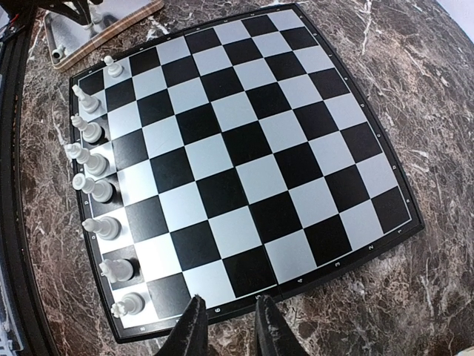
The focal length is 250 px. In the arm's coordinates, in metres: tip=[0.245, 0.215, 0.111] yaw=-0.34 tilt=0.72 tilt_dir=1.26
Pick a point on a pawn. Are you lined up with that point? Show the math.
Pawn: pixel (101, 189)
Going straight down, the gripper lands at: (235, 281)
Gap right in the image ~ -0.107 m
Gap up in the image ~ 0.068 m
Image right, in the arm's axes = (cos(yaw), sin(yaw)) = (cos(-0.34), sin(-0.34)) = (0.943, -0.333)
Image up, in the arm's axes = (-sin(yaw), cos(yaw)) = (0.333, 0.943)
Move = gap right * image right + gap up * image up = -0.107 * (0.943, -0.333) + 0.068 * (0.333, 0.943) = (-0.078, 0.100) m
Target = tip + move = (0.245, 0.215) + (-0.078, 0.100) = (0.167, 0.315) m
Length of the move = sqrt((-0.078)**2 + 0.100**2) = 0.127 m
Lined up (within 0.02 m)? 0.127 >= 0.02, so no
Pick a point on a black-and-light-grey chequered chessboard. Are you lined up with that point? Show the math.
Black-and-light-grey chequered chessboard: pixel (255, 174)
Going straight down, the gripper lands at: (235, 281)
Gap right in the image ~ 0.017 m
Gap up in the image ~ 0.080 m
Image right, in the arm's axes = (cos(yaw), sin(yaw)) = (cos(-0.34), sin(-0.34)) = (0.943, -0.333)
Image up, in the arm's axes = (-sin(yaw), cos(yaw)) = (0.333, 0.943)
Move = gap right * image right + gap up * image up = 0.017 * (0.943, -0.333) + 0.080 * (0.333, 0.943) = (0.043, 0.070) m
Target = tip + move = (0.245, 0.215) + (0.043, 0.070) = (0.288, 0.285) m
Length of the move = sqrt(0.043**2 + 0.070**2) = 0.082 m
Lined up (within 0.02 m)? 0.082 >= 0.02, so no
